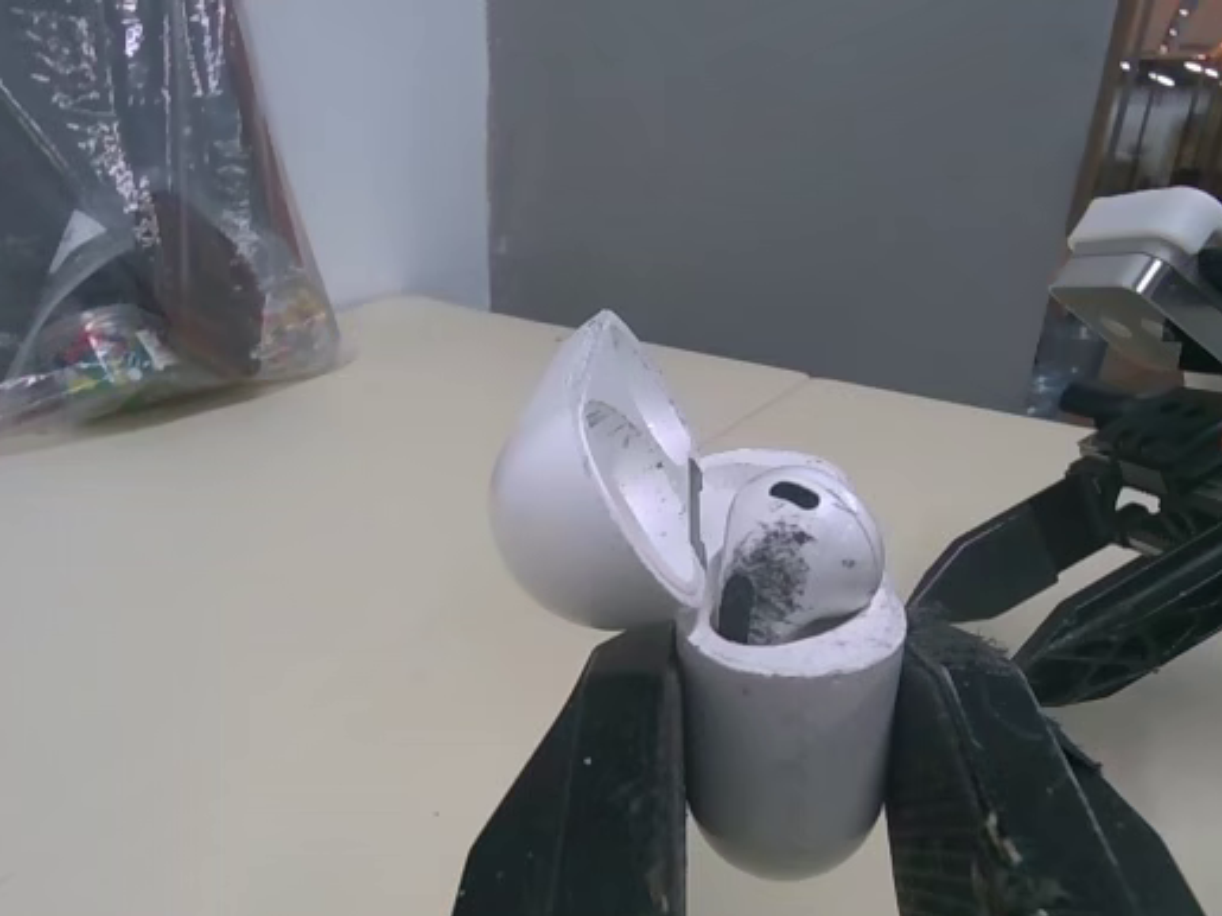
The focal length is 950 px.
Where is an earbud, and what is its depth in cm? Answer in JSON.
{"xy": [803, 556], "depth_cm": 8.0}
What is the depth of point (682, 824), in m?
0.068
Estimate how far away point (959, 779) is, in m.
0.067
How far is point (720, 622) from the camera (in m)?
0.080
